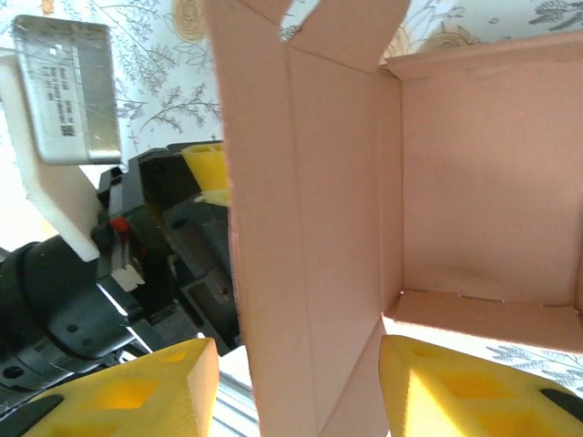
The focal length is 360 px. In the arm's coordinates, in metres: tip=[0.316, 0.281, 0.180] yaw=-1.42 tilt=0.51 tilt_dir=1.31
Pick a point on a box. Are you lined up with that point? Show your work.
Box: pixel (407, 191)
Spot straight below the gripper: (406, 217)
Offset right in the image ≈ -0.001 m
Offset up in the image ≈ 0.016 m
Image right, in the arm's axes = (cos(yaw), sin(yaw)) = (cos(-1.42), sin(-1.42)) = (0.150, -0.989)
Image up, in the arm's axes = (-sin(yaw), cos(yaw)) = (0.989, 0.150)
Move = offset right * image right + offset up * image up = -0.001 * (0.150, -0.989) + 0.016 * (0.989, 0.150) = (0.016, 0.003) m
Target = tip + move = (0.316, 0.281) + (0.016, 0.003) = (0.332, 0.284) m
Distance to move = sqrt(0.016^2 + 0.003^2) = 0.016 m
Lined up (within 0.02 m)? 0.016 < 0.02, so yes
